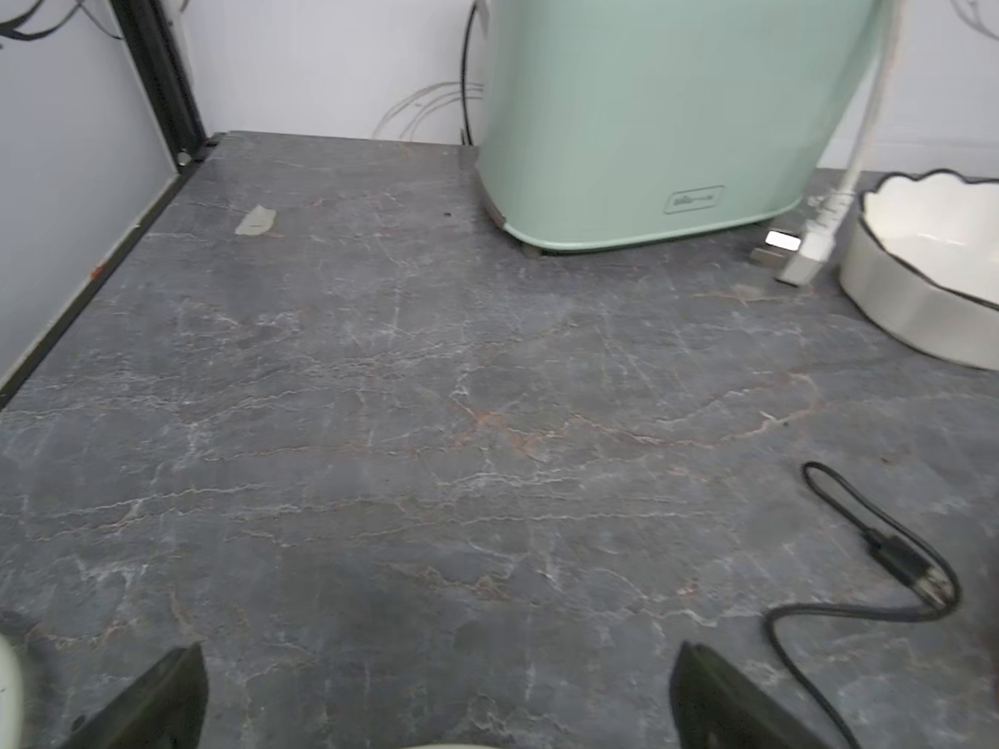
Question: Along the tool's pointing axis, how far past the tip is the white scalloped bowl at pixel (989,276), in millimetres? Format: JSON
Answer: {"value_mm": 253}

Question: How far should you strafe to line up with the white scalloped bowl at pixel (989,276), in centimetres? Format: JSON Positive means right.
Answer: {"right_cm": 35.7}

